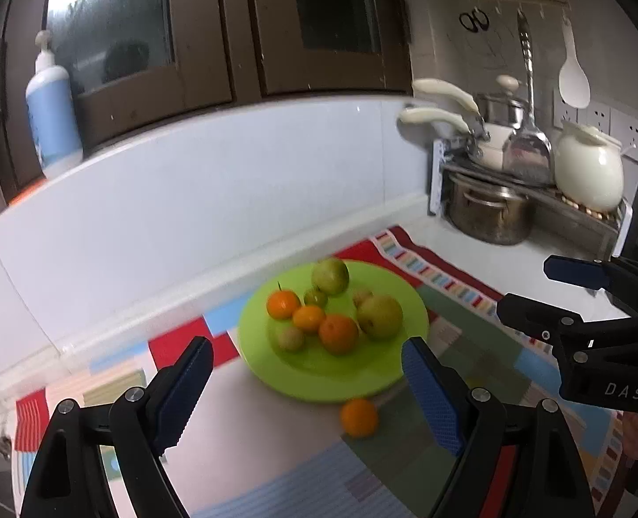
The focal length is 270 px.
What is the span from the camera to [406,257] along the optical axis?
417 mm

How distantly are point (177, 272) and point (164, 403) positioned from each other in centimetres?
28.2

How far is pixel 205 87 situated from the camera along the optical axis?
28.9cm

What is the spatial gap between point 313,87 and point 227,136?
189mm

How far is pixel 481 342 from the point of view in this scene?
26.5 centimetres

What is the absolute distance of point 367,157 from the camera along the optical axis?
414mm

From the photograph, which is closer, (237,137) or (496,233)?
(237,137)

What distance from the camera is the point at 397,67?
0.447 m

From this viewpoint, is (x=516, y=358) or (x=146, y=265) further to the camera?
(x=146, y=265)

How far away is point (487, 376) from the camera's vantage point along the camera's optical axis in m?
0.227

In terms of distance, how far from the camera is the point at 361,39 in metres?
0.382

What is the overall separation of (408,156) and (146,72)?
17.95 inches

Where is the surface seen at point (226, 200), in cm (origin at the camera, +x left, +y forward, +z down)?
(11.2, 31.3, -7.3)

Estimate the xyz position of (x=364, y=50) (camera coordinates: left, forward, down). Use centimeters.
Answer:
(-9.1, 39.5, -39.3)

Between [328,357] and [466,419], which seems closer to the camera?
[466,419]

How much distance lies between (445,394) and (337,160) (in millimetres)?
367

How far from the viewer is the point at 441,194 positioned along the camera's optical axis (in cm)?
51.6

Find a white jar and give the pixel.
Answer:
(589, 164)
